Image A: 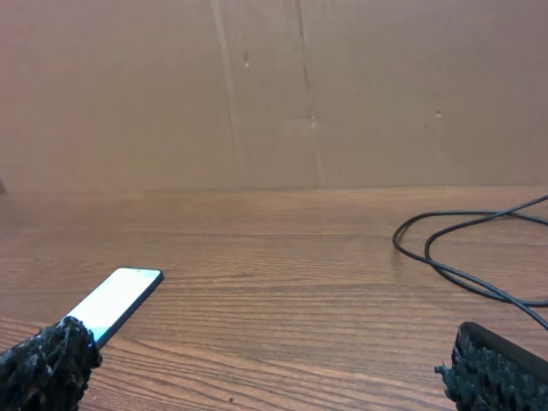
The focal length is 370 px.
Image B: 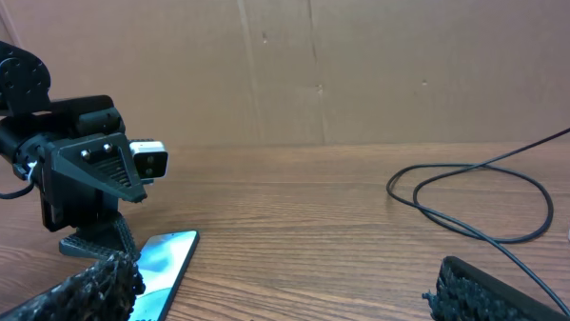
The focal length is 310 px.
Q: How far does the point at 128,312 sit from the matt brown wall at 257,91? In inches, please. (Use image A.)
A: 15.7 inches
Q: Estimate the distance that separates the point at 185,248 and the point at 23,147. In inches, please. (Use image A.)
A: 23.8 inches
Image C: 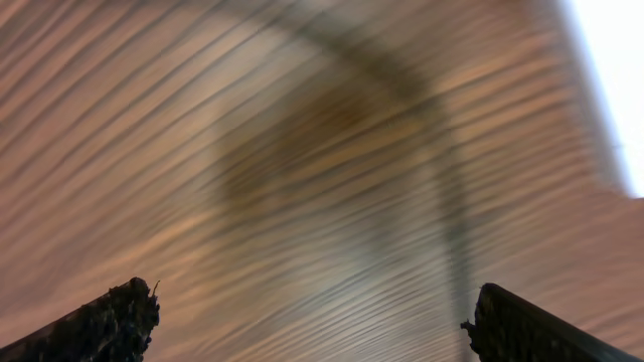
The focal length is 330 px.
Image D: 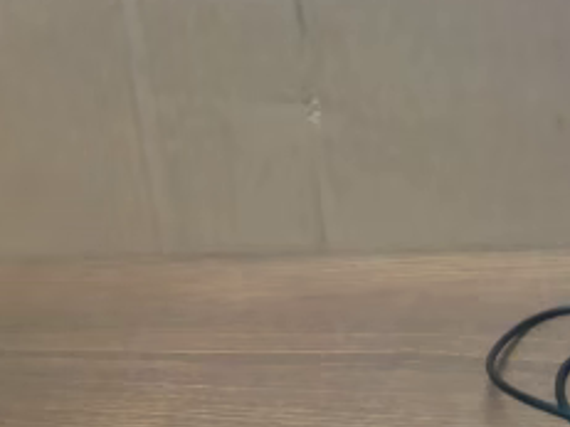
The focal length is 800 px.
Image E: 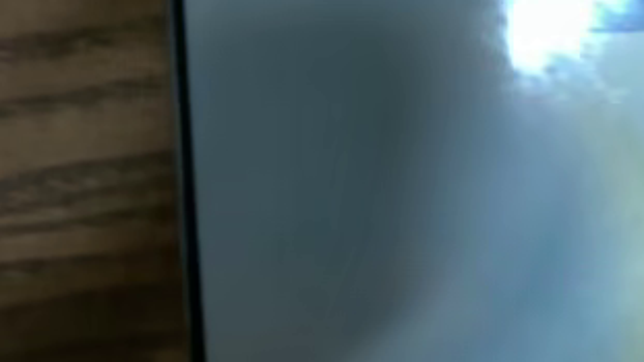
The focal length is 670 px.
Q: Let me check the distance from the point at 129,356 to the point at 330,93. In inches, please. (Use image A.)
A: 18.1 inches
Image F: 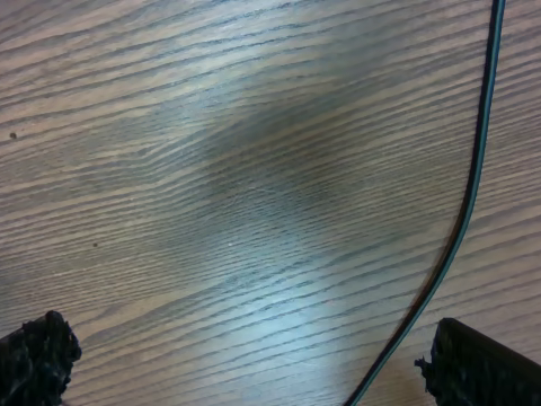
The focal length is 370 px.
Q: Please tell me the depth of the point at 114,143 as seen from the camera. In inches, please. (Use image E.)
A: 3.8 inches
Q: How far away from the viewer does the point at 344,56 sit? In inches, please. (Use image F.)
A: 7.2 inches
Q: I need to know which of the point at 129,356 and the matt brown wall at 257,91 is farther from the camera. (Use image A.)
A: The matt brown wall at 257,91
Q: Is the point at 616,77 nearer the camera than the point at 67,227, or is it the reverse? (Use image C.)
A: The point at 616,77
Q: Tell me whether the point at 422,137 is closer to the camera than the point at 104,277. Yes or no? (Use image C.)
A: Yes
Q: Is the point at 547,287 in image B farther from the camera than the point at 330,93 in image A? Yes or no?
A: No
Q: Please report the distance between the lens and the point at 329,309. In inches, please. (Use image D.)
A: 22.3 inches
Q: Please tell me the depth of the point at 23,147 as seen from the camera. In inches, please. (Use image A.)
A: 34.2 inches
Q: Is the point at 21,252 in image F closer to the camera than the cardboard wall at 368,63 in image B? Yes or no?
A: Yes
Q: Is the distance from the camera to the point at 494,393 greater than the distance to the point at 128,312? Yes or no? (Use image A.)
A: No
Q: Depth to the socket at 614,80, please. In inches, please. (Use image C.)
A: 5.0 inches
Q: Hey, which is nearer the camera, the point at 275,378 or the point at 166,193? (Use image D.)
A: The point at 275,378
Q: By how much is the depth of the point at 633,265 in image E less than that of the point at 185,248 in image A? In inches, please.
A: 17.8 inches
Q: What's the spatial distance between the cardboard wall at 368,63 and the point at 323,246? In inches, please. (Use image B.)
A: 14.0 inches
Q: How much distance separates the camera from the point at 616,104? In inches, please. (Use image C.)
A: 5.2 inches
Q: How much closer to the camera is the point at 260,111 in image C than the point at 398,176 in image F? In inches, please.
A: 1.9 inches
